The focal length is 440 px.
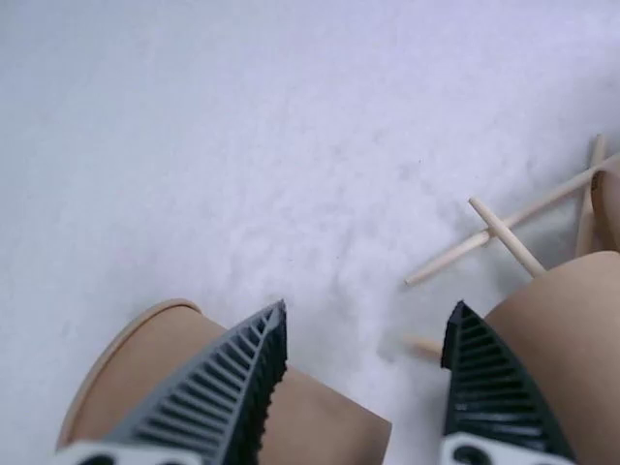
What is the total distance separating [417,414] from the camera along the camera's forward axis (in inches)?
6.32

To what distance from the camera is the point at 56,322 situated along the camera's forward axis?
0.197 meters

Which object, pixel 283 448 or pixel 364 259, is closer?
pixel 283 448

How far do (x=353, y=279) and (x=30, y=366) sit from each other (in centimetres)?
14.4

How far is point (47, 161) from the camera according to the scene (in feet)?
0.760

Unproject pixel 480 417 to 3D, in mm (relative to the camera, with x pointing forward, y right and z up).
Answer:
(86, 35, -37)

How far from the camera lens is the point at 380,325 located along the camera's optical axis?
174 millimetres

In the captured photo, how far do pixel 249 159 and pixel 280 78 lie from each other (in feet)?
0.159

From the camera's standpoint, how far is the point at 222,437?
0.086 metres

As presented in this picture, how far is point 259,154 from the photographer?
0.697 feet

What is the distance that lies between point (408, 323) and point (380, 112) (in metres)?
0.100

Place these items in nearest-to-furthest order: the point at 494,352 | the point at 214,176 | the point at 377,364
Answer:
the point at 494,352, the point at 377,364, the point at 214,176

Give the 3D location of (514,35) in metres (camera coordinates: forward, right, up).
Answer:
(0.214, 0.104, 0.093)

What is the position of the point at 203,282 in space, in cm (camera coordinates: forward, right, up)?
(19.2, -4.2, -2.4)

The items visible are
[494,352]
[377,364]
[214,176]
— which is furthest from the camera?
[214,176]

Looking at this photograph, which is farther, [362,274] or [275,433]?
[362,274]

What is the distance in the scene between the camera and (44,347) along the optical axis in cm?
19.3

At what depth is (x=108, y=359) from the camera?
0.123 m

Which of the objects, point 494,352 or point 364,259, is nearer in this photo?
point 494,352

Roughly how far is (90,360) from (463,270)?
0.522 feet

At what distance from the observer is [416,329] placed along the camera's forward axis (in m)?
0.171

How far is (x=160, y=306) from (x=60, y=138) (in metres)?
0.150
